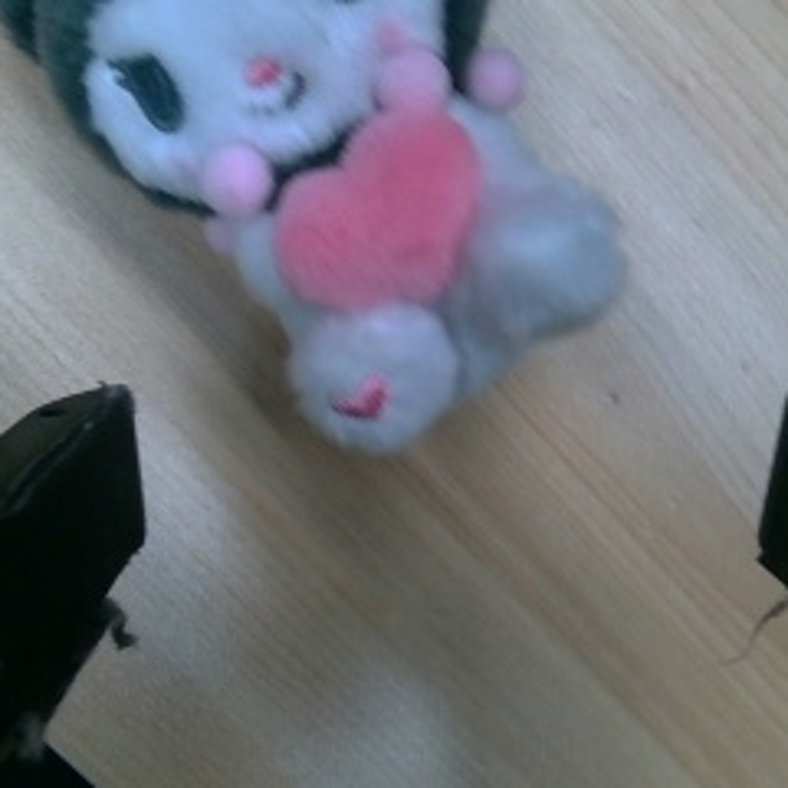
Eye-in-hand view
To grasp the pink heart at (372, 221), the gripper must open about 2.7 centimeters.
